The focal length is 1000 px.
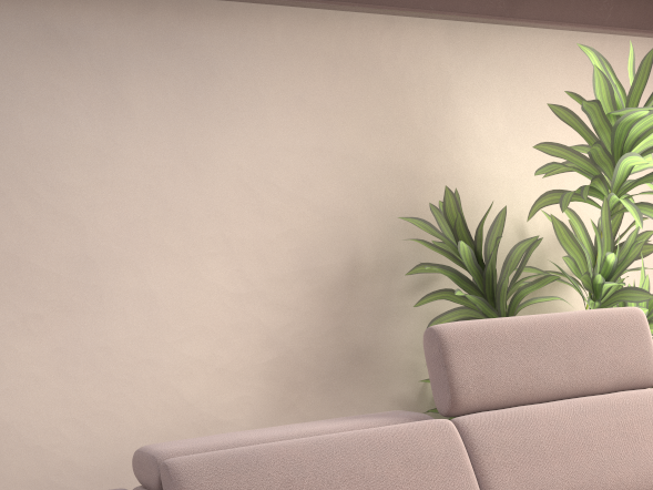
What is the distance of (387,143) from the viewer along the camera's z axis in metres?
3.79

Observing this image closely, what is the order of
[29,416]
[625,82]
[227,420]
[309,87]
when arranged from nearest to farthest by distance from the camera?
[29,416] < [227,420] < [309,87] < [625,82]

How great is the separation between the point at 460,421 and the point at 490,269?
2.84ft

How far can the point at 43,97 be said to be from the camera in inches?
130

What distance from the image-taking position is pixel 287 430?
2650mm

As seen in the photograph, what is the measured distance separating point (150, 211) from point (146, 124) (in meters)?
0.27

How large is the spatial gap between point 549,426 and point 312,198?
50.7 inches

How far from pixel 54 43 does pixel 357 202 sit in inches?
43.0

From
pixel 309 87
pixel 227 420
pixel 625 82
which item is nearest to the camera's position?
pixel 227 420

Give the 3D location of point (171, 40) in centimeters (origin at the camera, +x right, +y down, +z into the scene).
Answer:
(-49, -63, 349)

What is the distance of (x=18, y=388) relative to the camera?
3185 millimetres

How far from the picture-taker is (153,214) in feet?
11.2

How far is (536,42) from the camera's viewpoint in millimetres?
4103

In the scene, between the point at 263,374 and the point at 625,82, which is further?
the point at 625,82

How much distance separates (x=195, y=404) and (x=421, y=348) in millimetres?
893

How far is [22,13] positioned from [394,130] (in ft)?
4.17

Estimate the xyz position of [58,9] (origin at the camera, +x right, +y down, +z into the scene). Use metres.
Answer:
(-0.80, -0.69, 3.35)

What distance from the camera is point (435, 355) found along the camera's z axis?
2.79 meters

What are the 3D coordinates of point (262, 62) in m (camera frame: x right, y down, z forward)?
(-0.21, -0.60, 3.61)

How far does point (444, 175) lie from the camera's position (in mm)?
3880

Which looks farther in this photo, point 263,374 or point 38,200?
point 263,374

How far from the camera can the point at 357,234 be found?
3711 mm

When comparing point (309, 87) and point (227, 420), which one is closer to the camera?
point (227, 420)
